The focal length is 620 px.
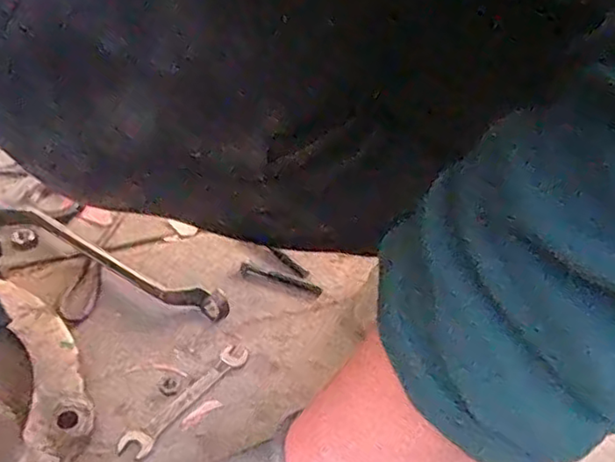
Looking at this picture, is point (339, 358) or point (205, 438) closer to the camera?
point (205, 438)

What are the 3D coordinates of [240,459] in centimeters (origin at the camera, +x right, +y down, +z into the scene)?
(-4.2, 14.2, 38.7)

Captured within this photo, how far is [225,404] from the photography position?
57.1cm

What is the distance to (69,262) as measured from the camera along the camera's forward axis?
27.22 inches

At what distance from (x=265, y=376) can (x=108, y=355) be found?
0.501 feet

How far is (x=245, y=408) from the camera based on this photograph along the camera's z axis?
570 millimetres

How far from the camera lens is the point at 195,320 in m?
0.638

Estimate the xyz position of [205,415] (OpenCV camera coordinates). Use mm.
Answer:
(-92, 166, 560)

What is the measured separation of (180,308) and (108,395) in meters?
0.113

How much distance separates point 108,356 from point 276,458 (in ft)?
0.975

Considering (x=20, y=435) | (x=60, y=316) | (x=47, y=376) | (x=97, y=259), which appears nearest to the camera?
(x=20, y=435)

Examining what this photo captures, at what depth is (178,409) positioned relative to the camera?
56.2 centimetres

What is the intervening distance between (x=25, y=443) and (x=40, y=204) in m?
0.332

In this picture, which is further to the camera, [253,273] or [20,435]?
[253,273]

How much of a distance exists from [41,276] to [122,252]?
89 mm

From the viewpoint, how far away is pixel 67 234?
2.363ft

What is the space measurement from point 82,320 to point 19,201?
0.211 meters

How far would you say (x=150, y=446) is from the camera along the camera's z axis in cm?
53.1

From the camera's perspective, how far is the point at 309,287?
69.4 cm

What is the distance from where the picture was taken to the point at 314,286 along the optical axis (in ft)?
2.278

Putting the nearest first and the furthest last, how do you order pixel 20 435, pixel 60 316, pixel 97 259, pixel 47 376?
pixel 20 435
pixel 47 376
pixel 60 316
pixel 97 259

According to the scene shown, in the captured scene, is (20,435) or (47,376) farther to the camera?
(47,376)

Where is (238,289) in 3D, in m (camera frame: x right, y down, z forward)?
(-0.077, 0.064, 0.687)
